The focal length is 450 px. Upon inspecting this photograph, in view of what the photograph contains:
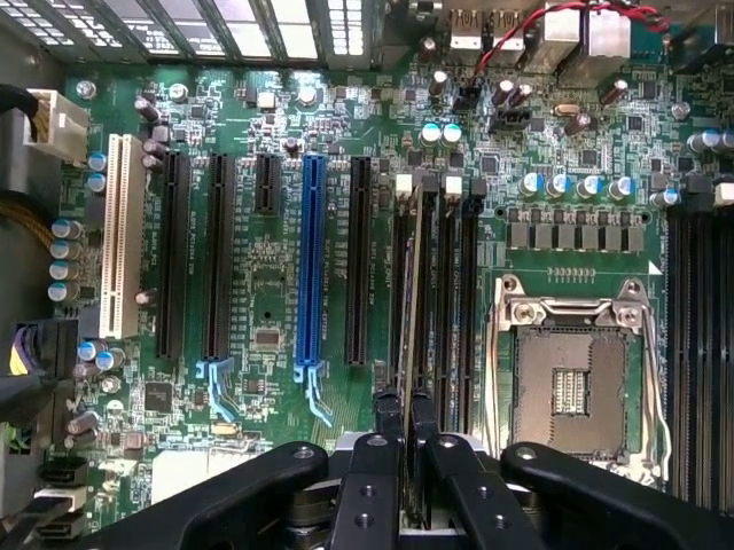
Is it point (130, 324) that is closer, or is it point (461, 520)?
point (461, 520)

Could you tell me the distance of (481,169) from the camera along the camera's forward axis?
203 millimetres

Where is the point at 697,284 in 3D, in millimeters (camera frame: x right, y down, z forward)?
(146, 2, 197)

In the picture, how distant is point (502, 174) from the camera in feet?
0.667

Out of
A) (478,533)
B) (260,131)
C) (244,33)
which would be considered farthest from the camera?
(260,131)

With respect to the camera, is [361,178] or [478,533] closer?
[478,533]

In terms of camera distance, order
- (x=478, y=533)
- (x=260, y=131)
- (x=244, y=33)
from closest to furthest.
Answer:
(x=478, y=533)
(x=244, y=33)
(x=260, y=131)

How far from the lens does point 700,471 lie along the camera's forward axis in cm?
19.6

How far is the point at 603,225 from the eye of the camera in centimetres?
20.2

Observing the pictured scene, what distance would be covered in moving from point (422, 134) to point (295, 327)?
10.1cm

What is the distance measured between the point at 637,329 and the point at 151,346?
0.216 meters

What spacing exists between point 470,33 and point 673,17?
0.285 ft

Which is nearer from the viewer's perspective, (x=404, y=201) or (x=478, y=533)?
(x=478, y=533)

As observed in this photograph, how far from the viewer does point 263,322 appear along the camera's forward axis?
7.91 inches

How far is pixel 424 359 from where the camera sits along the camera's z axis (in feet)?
0.646

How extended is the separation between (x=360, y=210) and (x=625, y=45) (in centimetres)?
12.3

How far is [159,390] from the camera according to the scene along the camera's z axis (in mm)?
199

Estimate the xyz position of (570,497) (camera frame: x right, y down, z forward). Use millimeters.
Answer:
(42, 44, 91)

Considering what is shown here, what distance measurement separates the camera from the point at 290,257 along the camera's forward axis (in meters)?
0.202

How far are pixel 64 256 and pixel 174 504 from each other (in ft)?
0.505

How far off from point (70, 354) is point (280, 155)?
127 mm

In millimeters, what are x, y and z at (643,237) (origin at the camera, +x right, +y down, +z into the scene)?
(126, -19, 203)

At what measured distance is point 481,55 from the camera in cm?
19.6
